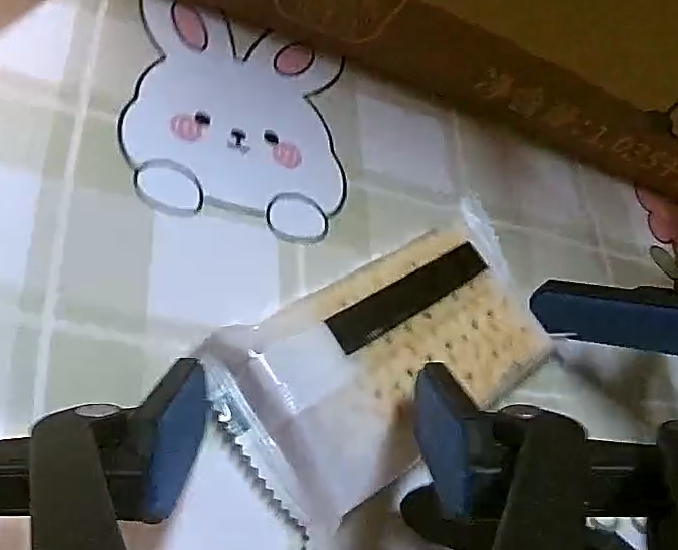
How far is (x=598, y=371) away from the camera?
24.2 cm

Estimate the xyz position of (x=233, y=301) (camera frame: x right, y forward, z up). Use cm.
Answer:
(-2.6, 18.4, -0.7)

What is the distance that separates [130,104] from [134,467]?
123mm

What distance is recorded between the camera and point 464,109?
0.256 m

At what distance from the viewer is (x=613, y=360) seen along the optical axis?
0.249 meters

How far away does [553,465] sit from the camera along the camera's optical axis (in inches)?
3.54

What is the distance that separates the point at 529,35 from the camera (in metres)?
0.221

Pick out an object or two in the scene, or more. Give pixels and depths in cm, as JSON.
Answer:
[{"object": "cracker packet", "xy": [395, 366], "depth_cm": 18.0}]

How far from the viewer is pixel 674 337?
0.197 m

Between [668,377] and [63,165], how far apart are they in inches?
8.67

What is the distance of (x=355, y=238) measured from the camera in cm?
21.3

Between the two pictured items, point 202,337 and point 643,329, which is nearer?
point 202,337

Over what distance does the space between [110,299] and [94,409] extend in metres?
0.065

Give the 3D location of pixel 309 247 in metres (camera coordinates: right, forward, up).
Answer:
(-0.008, 0.203, 0.007)

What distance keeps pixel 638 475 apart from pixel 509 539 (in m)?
0.031

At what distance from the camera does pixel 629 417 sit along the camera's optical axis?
240mm

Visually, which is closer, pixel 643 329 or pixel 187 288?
pixel 187 288

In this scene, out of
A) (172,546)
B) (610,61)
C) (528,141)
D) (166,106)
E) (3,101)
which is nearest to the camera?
(172,546)
